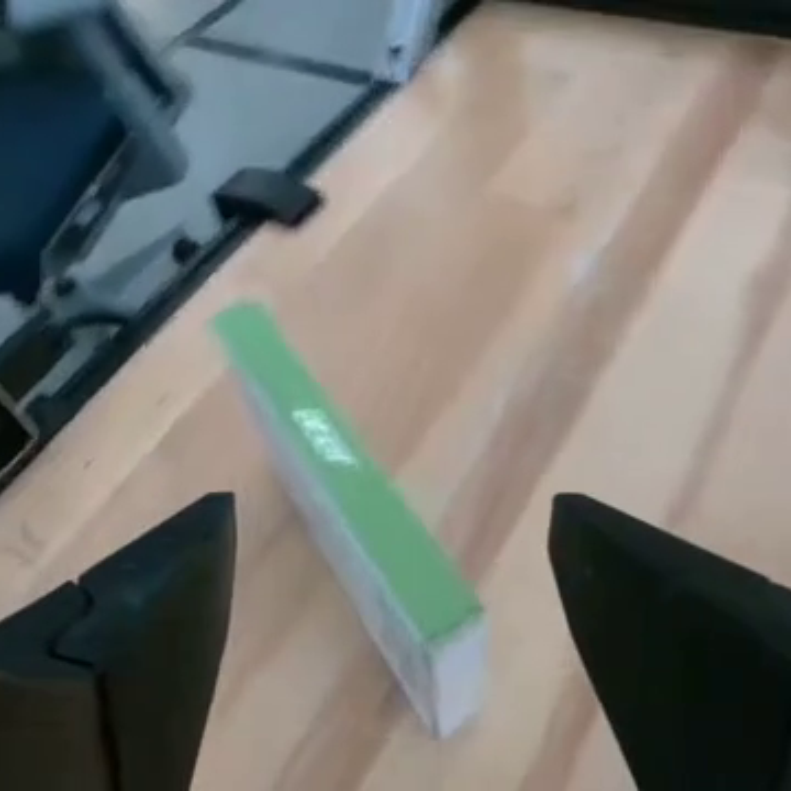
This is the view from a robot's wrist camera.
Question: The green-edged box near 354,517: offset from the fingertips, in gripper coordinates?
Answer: left 0.3 centimeters, then down 3.0 centimeters, then forward 5.4 centimeters

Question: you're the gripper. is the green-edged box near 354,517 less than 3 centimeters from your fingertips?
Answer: no

